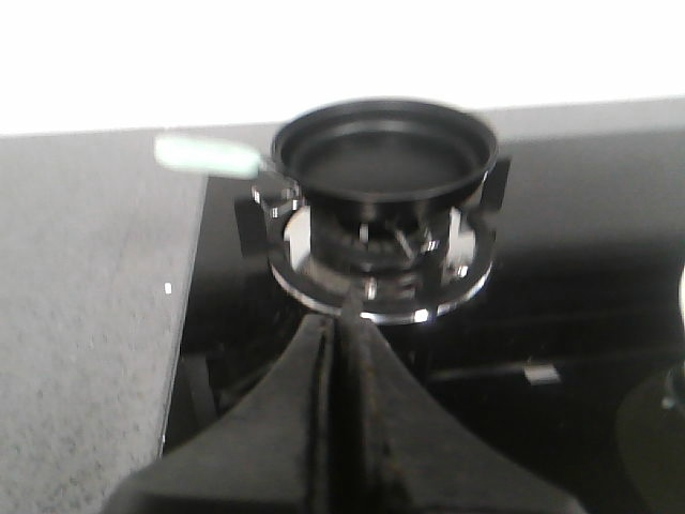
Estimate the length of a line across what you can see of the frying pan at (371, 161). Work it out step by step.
True size ≈ 18.9 cm
Edge pixels: (223, 170), (495, 153)
Size in the image = √((495 - 223)² + (170 - 153)²) = 273 px
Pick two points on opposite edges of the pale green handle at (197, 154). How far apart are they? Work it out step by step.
True size ≈ 6.5 cm
Edge pixels: (154, 148), (261, 163)
Size in the image = √((261 - 154)² + (163 - 148)²) = 108 px
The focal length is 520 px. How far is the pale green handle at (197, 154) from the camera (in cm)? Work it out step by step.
Depth = focal length × true size / size in the image = 520 × 6.5 / 108 = 31.3 cm
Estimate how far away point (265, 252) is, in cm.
39.8
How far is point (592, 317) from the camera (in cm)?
36.1
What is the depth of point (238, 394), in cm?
31.2
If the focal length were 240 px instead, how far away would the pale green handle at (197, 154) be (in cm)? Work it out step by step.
Depth = focal length × true size / size in the image = 240 × 6.5 / 108 = 14.4 cm
